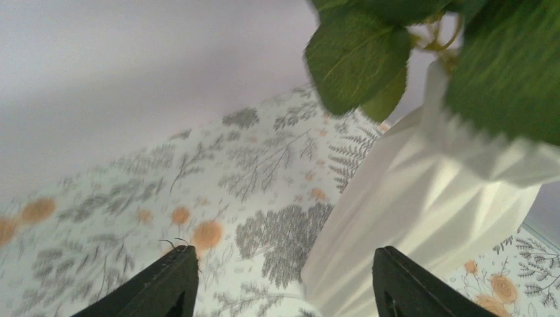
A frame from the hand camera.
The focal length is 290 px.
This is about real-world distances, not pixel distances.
what is distance between the spot at pixel (245, 182) and the spot at pixel (257, 292) That's roughly 129 millimeters.
Identify the one closer to the camera: the spot at pixel (360, 130) or the spot at pixel (257, 292). The spot at pixel (257, 292), I think.
What's the distance from my viewpoint to the spot at pixel (290, 154)? 396 millimeters or so.
How far is the spot at pixel (290, 154) located from the spot at pixel (14, 276)? roughly 308 millimeters
Is the spot at pixel (195, 95) or the spot at pixel (14, 276) the nearer one? The nearer one is the spot at pixel (14, 276).
